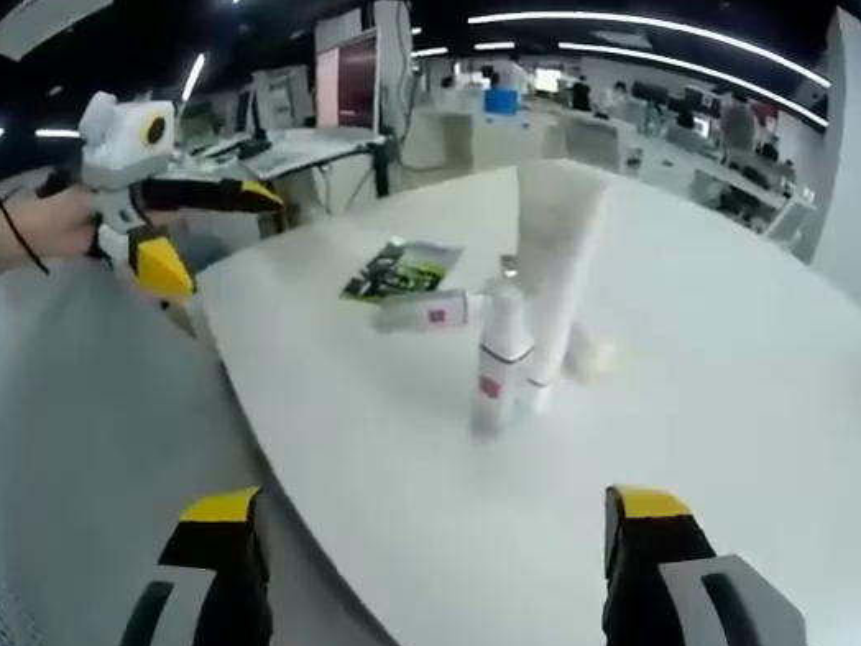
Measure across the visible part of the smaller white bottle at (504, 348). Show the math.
Real size ~ 3.3 cm
Edge pixels: (479, 346), (532, 352)
Size in pixels = sqrt((532 - 479)**2 + (352 - 346)**2) = 53 px
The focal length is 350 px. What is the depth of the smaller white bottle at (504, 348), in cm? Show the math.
Depth = focal length * real size / size in pixels = 350 * 3.3 / 53 = 21.8 cm
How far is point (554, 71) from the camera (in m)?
3.643
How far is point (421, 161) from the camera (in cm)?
343.7
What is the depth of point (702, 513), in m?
0.184
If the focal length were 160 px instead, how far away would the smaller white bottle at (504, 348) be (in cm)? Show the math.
Depth = focal length * real size / size in pixels = 160 * 3.3 / 53 = 10.0 cm
